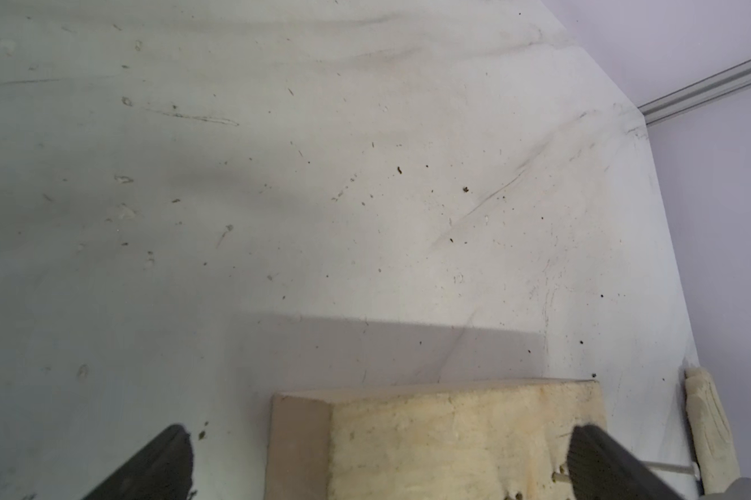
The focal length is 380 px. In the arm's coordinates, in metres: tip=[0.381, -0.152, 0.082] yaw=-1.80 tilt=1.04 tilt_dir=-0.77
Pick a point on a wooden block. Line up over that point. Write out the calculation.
Wooden block: pixel (397, 468)
Spot straight below the gripper: (324, 436)
Gap right in the image ≈ 0.027 m
Gap up in the image ≈ -0.010 m
Image right, in the arm's axes = (cos(yaw), sin(yaw)) = (cos(-1.80), sin(-1.80)) = (-0.227, -0.974)
Image up, in the arm's axes = (-sin(yaw), cos(yaw)) = (0.974, -0.227)
Move = gap right × image right + gap up × image up = 0.027 × (-0.227, -0.974) + (-0.010) × (0.974, -0.227) = (-0.016, -0.024) m
Target = tip + move = (0.381, -0.152) + (-0.016, -0.024) = (0.365, -0.176) m
Length of the move = √((-0.016)² + (-0.024)²) = 0.029 m
Lined up before moving (within 0.02 m)? 0.029 ≥ 0.02, so no
